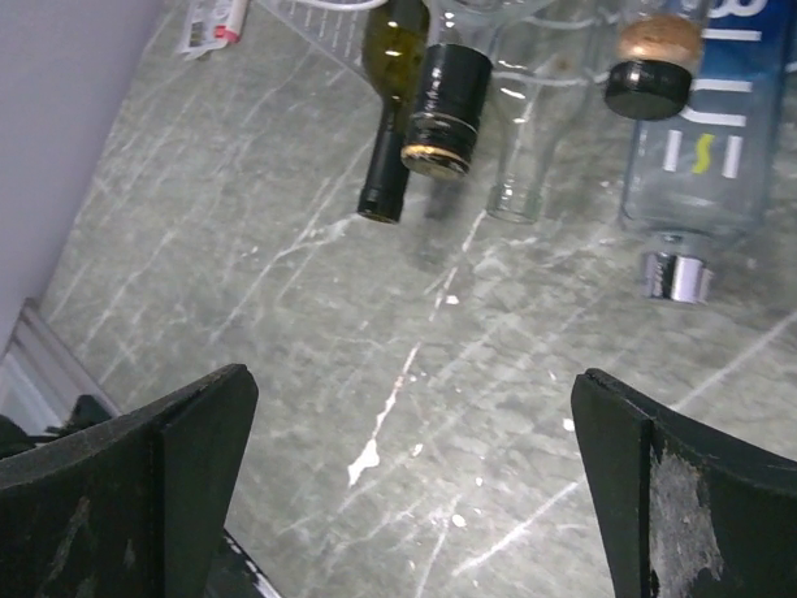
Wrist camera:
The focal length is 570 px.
Scanning the photo from right to left, which object comes up first: the dark green wine bottle at (394, 38) or the labelled bottle at (659, 46)?
The labelled bottle.
Split the photo with one vertical cut so the dark green wine bottle at (394, 38) and the labelled bottle at (659, 46) land in different parts: is the labelled bottle at (659, 46) in the right or left part?
Right.
If a photographer sorted just the dark green wine bottle at (394, 38) and the labelled bottle at (659, 46) into near and far layers, would the labelled bottle at (659, 46) go in the foreground or the background?
The foreground.
If a robot cleared objects in order of distance from the camera, farthest first, would the labelled bottle at (659, 46) be cleared before the dark green wine bottle at (394, 38)?
No.
